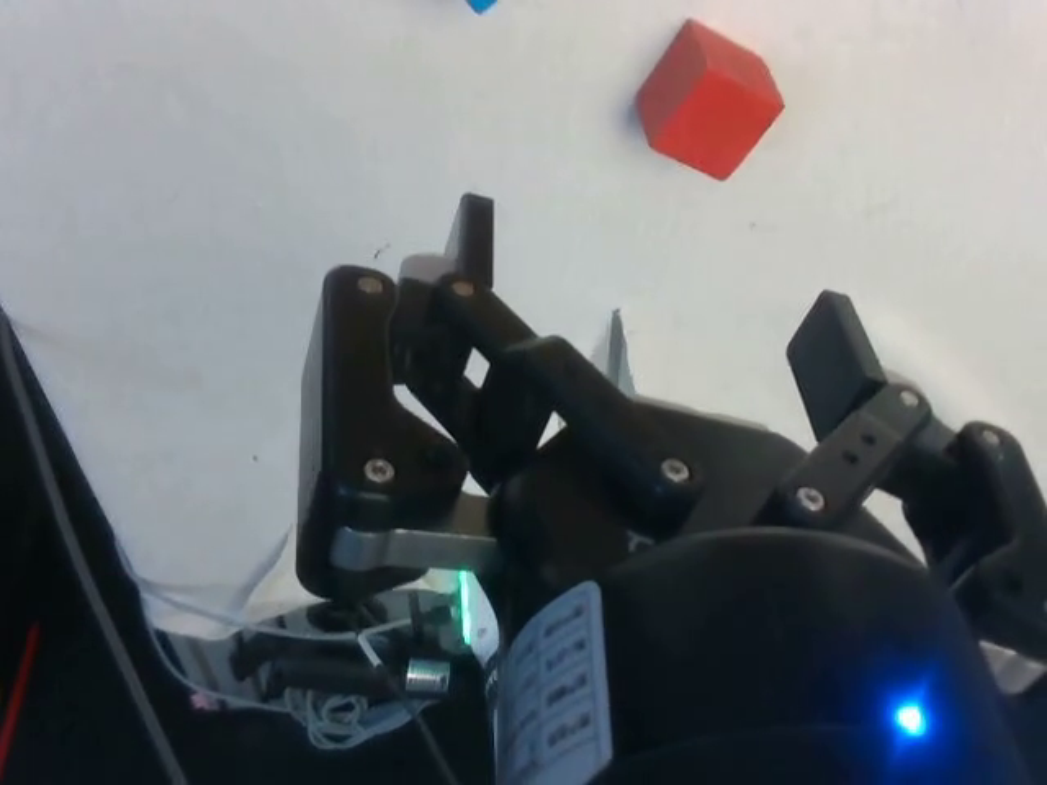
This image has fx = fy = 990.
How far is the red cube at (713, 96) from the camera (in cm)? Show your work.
Actual size ≈ 6.6 cm
Endpoints: (673, 157), (744, 49)
Apparent size = √((744 − 673)² + (157 − 49)²) = 129 px
Depth = focal length × actual size / apparent size = 990 × 6.6 / 129 = 50.7 cm
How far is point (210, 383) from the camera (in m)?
0.675
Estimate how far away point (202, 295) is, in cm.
62.0
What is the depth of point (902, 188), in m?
0.591
